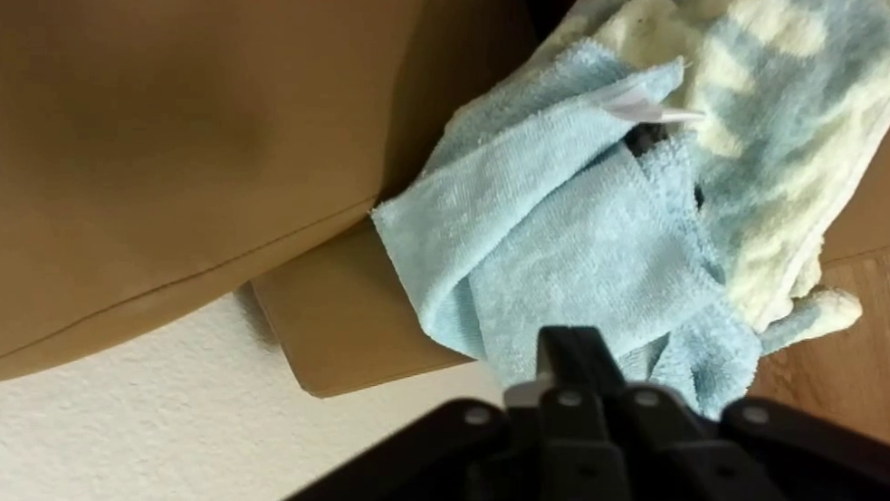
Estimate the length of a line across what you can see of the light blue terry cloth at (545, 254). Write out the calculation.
Actual size ≈ 13.8 cm
Edges: (407, 294), (695, 213)
Size in the image = sqrt((695 - 407)^2 + (294 - 213)^2) = 299 px
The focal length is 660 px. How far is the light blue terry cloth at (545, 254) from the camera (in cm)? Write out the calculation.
Distance from the camera = focal length * actual size / size in the image = 660 * 13.8 / 299 = 30.5 cm
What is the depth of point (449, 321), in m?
0.330
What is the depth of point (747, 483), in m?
0.096
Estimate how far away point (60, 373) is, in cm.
34.8
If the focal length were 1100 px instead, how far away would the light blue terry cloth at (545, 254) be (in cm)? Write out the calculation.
Distance from the camera = focal length * actual size / size in the image = 1100 * 13.8 / 299 = 50.8 cm
